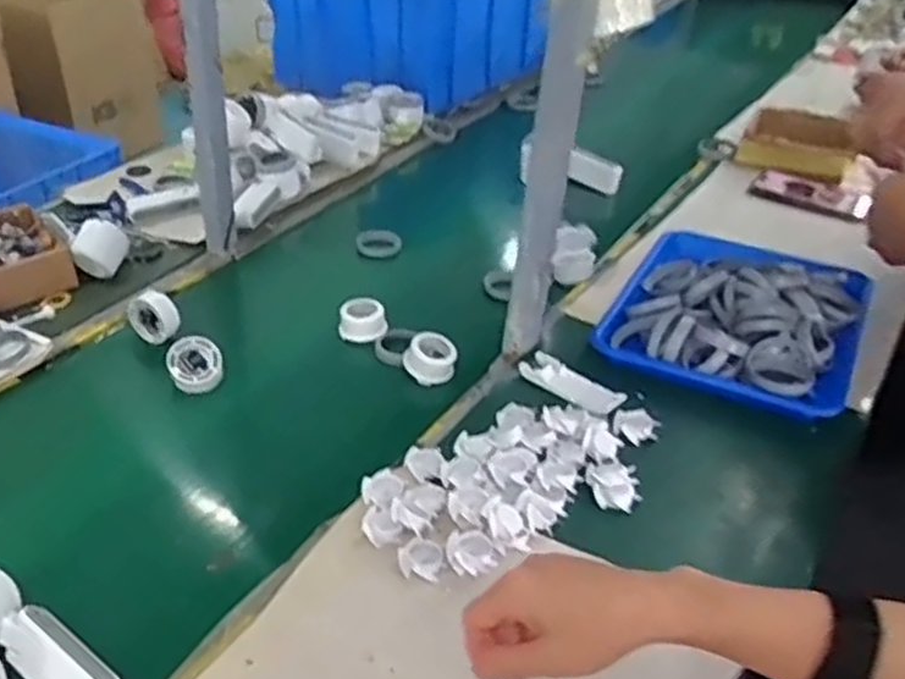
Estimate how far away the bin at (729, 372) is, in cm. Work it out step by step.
Edge pixels: (599, 320), (852, 381)
True size ≈ 28.9 cm
Apparent size = sqrt((852 - 599)^2 + (381 - 320)^2) = 260 px
Focal length ≈ 830 px
Depth = focal length * true size / apparent size = 830 * 28.9 / 260 = 92.3 cm
